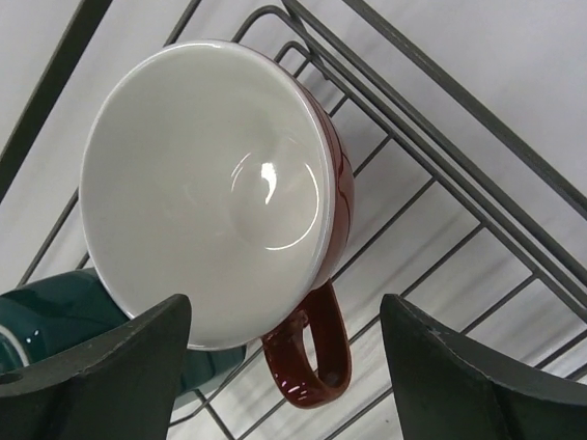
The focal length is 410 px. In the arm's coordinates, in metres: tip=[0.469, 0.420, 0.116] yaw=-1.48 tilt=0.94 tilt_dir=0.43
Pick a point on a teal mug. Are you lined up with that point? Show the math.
Teal mug: pixel (44, 318)
Going straight down, the gripper lands at: (290, 299)
Error right in the picture ≈ -0.082 m
Error up in the picture ≈ -0.007 m
Picture right, in the arm's axes = (cos(yaw), sin(yaw)) = (cos(-1.48), sin(-1.48)) = (0.091, -0.996)
Picture up, in the arm's axes = (-sin(yaw), cos(yaw)) = (0.996, 0.091)
Move = error right × picture right + error up × picture up = -0.082 × (0.091, -0.996) + (-0.007) × (0.996, 0.091) = (-0.014, 0.081) m
Goal = tip + move = (0.469, 0.420) + (-0.014, 0.081) = (0.455, 0.501) m
Distance to move = √((-0.014)² + 0.081²) = 0.082 m
Lined up (within 0.02 m)? 0.082 ≥ 0.02, so no
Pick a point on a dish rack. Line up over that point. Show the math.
Dish rack: pixel (313, 48)
Going straight down, the gripper lands at: (290, 299)
Error right in the picture ≈ -0.021 m, ignoring height (the point only appears right of the landing spot because of the viewpoint)
Error up in the picture ≈ 0.133 m
Picture right, in the arm's axes = (cos(yaw), sin(yaw)) = (cos(-1.48), sin(-1.48)) = (0.091, -0.996)
Picture up, in the arm's axes = (-sin(yaw), cos(yaw)) = (0.996, 0.091)
Move = error right × picture right + error up × picture up = -0.021 × (0.091, -0.996) + 0.133 × (0.996, 0.091) = (0.131, 0.033) m
Goal = tip + move = (0.469, 0.420) + (0.131, 0.033) = (0.600, 0.453) m
Distance to move = √(0.131² + 0.033²) = 0.135 m
Already lined up (within 0.02 m)? 0.135 ≥ 0.02, so no
